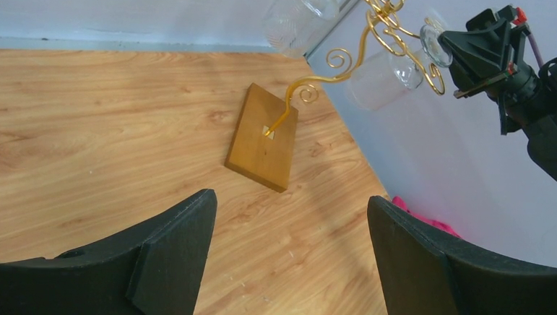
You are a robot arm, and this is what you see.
What distance is the spot at (63, 4) from the camera at? Answer in mm. -> 451 millimetres.
the spot at (167, 32) or the spot at (409, 131) nearer to camera -> The spot at (167, 32).
how far away is the spot at (472, 174) from the camera in this shot
Answer in mm. -> 694 millimetres.
distance camera the spot at (424, 132)
Answer in mm. -> 746 millimetres.
